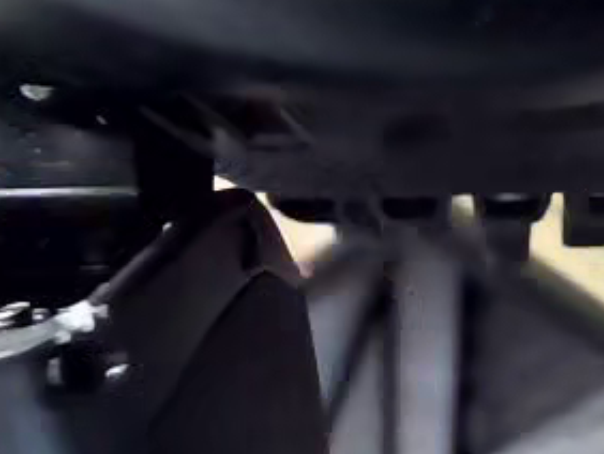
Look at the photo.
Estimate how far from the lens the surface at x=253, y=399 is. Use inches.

The surface at x=253, y=399 sits about 2.4 inches away.

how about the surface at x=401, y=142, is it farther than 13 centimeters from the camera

no

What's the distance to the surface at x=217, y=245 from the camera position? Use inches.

Maybe 2.4 inches.

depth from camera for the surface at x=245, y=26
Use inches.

That's 1.8 inches.

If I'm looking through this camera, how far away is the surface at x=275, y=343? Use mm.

It's 64 millimeters away.

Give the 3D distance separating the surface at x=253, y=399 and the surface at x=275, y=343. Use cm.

That's roughly 0.6 centimeters.

